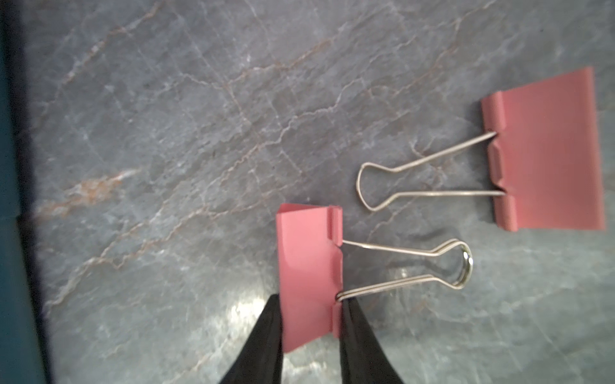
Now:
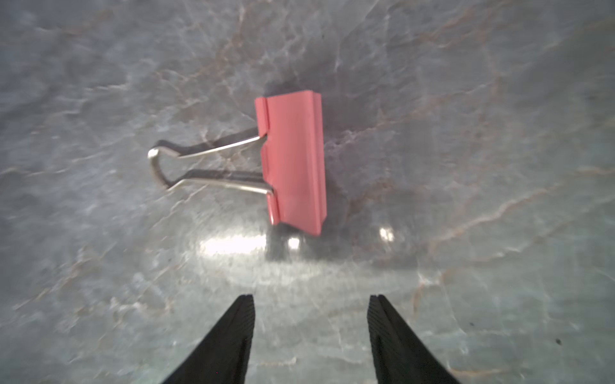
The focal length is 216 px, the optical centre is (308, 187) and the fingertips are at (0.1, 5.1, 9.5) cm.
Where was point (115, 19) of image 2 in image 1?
[330, 48]
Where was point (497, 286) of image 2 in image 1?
out of view
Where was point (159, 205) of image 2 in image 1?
[357, 231]
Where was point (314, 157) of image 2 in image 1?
[595, 140]
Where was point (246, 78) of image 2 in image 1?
[461, 81]
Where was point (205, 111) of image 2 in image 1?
[416, 120]
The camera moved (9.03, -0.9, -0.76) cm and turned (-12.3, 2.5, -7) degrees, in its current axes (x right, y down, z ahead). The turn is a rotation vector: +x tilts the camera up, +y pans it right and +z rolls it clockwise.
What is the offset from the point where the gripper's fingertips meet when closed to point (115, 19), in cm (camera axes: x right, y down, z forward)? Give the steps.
Match in image 1: (330, 48)
Lens distortion: small
Corrected for the turn = (330, 48) rotated by (12.3, -2.5, 7) degrees = (347, -24)
Parallax in x = 347 - 115 = 232 px
Pixels from centre = 347 - 308 = 39 px
Depth = (focal length · move right - pixels from centre · move ahead) / parallax = (216 · 9.03 - 39 · (-0.76)) / 232 = (1950.48 - (-29.64)) / 232 = 1980.12 / 232 = 8.5 cm
Right of the camera ≈ -7.7 cm
Down from the camera ≈ -6.2 cm
Offset = (right, down, depth) - fingertips = (-7.7, -6.2, 8.5) - (0.1, 5.1, 9.5) = (-7.8, -11.3, -1.0) cm
If I closed now, would that point be between the fingertips? no
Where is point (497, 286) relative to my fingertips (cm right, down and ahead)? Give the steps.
Match in image 1: out of view, so can't triangulate
Depth ≈ 11.1 cm
Right of the camera ≈ 9.7 cm
Down from the camera ≈ 4.8 cm
Offset = (right, down, depth) - fingertips = (9.7, 4.8, 11.1) - (0.1, 5.1, 9.5) = (9.6, -0.3, 1.6) cm
If I closed now, would that point be between the fingertips? no
